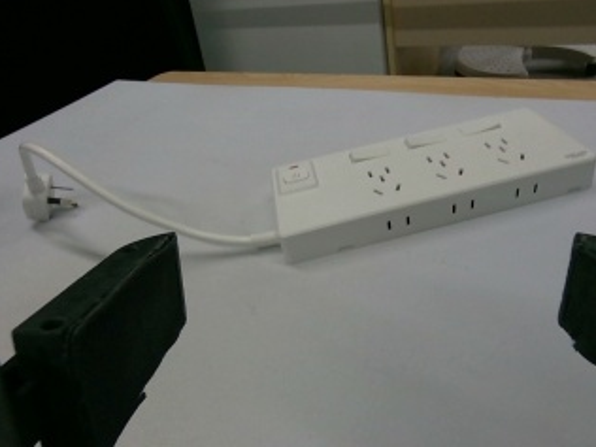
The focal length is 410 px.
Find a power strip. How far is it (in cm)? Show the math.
Pixel: (368, 195)
Edges: (278, 216), (578, 142)
Span in the image = √((578 - 278)² + (216 - 142)²) = 309 px
Actual span ≈ 21.0 cm
Depth = focal length × actual span / span in the image = 410 × 21.0 / 309 = 27.9 cm
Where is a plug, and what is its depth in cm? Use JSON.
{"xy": [40, 200], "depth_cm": 34.5}
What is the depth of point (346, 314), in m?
0.228
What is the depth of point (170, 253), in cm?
8.5
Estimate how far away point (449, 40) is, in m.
1.423
